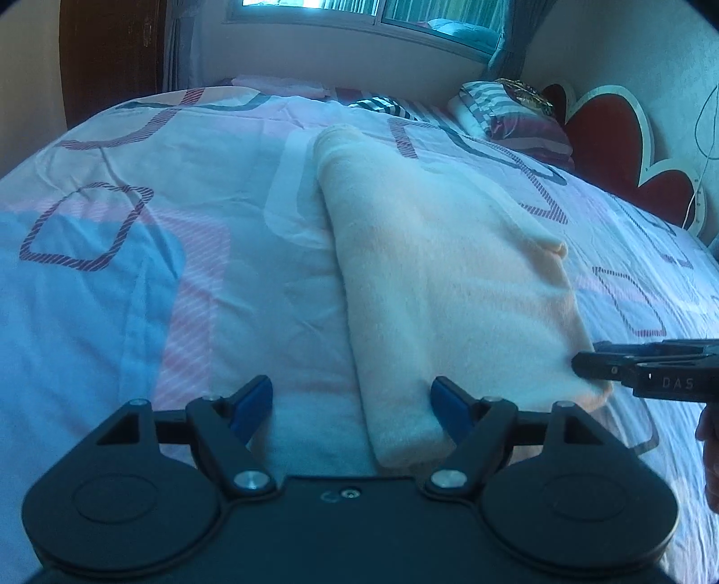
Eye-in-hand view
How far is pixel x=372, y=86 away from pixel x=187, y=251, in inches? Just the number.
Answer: 77.3
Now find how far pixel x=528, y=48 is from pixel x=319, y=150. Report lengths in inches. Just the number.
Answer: 85.6
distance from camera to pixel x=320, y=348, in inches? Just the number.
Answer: 6.9
